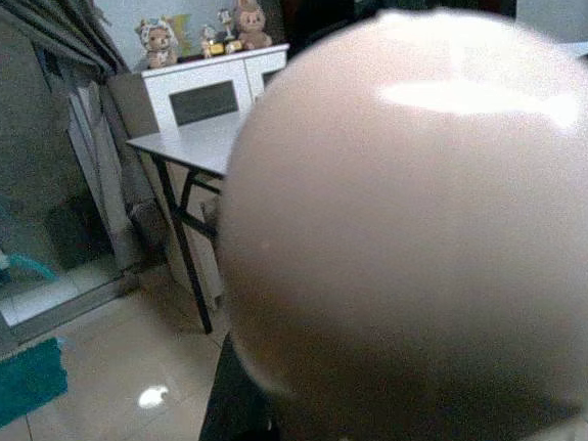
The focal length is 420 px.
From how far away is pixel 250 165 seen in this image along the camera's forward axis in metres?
0.063

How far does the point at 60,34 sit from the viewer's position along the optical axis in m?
1.242

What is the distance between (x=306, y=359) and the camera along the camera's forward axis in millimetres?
63

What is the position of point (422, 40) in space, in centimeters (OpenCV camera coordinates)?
(1.8, -2.5, 5.8)

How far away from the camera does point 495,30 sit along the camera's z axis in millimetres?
59

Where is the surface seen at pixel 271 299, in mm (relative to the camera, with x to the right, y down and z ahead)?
(-3, 12, 62)

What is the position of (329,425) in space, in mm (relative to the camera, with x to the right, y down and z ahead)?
(6, 33, 68)

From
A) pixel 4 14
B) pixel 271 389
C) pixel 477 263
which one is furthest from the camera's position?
pixel 4 14

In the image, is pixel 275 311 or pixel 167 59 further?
pixel 167 59

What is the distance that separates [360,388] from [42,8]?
1.498 metres

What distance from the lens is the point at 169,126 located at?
121.0cm

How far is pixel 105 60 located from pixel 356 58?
1.511m

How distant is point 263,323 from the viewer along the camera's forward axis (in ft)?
0.215

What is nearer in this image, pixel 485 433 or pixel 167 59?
pixel 485 433

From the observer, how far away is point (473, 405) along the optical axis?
5.7 centimetres

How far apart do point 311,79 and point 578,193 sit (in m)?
0.039

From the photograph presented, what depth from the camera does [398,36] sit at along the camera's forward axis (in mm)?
59

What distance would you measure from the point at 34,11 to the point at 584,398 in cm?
151.6

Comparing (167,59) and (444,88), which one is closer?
(444,88)

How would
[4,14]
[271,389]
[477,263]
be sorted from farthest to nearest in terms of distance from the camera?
[4,14]
[271,389]
[477,263]

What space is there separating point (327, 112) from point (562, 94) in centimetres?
3.1

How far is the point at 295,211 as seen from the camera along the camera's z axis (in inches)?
2.19
